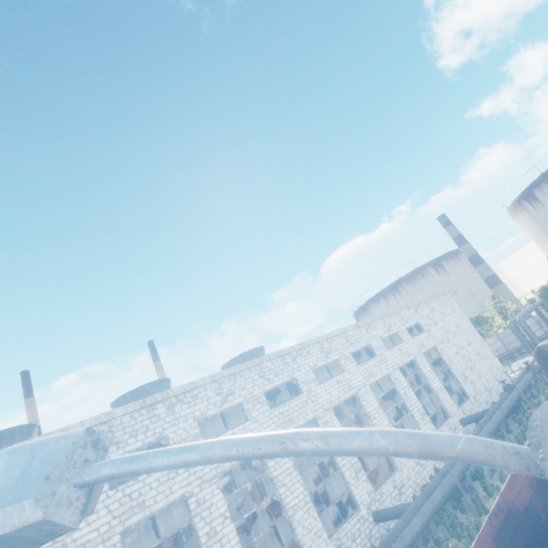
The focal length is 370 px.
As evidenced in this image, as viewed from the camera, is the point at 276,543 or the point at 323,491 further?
the point at 323,491

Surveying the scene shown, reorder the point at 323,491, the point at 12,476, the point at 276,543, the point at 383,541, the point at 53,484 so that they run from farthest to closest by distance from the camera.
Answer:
the point at 323,491, the point at 276,543, the point at 383,541, the point at 12,476, the point at 53,484

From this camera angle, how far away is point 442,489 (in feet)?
65.4

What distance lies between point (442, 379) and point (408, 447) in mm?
40209

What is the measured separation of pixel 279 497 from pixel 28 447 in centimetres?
2061

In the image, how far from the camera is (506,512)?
33.5 feet

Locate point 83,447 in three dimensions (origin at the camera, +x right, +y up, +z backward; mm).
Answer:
(-875, -795, -1798)

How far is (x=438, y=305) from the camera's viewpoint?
41.3 m

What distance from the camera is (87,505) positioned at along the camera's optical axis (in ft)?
5.71

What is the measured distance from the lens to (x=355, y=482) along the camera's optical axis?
74.2ft

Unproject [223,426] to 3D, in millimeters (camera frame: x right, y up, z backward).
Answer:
(-5143, -15510, -39807)

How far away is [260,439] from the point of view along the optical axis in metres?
1.27

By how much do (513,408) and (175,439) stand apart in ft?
86.6

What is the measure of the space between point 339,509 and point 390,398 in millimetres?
17796

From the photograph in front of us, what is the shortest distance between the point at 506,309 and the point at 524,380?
1157 inches

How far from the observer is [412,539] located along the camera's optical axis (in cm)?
1719

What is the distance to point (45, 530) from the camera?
5.52 ft

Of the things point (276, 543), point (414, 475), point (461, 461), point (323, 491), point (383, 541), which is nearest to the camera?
point (461, 461)

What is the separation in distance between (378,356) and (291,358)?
896 cm

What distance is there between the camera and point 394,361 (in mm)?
31151

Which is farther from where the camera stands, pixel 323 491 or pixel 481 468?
pixel 323 491

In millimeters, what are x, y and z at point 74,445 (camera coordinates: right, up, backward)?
(-911, -779, -1783)
